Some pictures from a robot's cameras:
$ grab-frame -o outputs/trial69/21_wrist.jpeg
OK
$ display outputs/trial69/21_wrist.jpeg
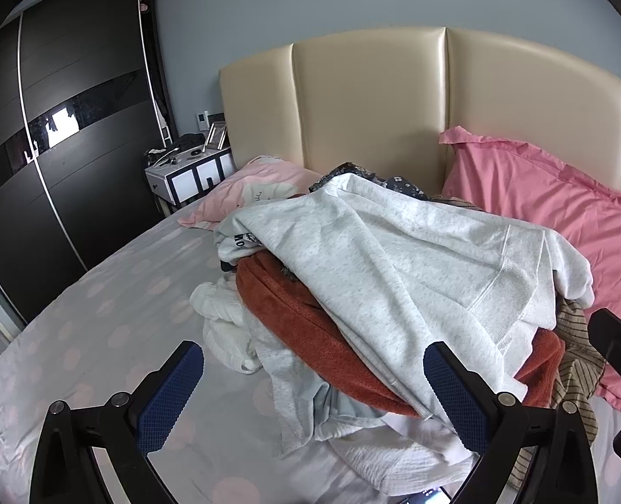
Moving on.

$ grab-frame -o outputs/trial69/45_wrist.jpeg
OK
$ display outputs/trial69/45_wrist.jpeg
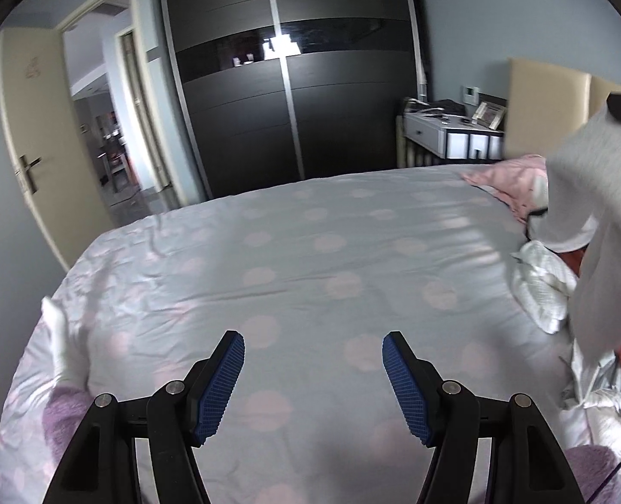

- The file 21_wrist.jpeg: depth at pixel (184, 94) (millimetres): 1318
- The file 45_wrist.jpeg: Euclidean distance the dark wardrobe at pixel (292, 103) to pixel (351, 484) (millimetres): 1808
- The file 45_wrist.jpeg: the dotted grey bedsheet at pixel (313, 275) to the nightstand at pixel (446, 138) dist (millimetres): 937
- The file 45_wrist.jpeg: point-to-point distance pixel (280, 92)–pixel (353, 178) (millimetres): 1004
